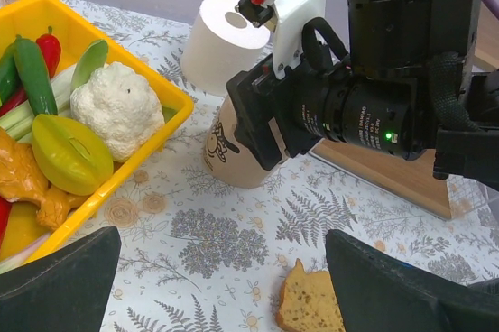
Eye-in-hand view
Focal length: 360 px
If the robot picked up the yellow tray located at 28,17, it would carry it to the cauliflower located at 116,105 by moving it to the right in the frame.
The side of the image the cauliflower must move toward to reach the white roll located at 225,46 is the right.
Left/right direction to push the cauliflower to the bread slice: right.
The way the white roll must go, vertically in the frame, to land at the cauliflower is down.
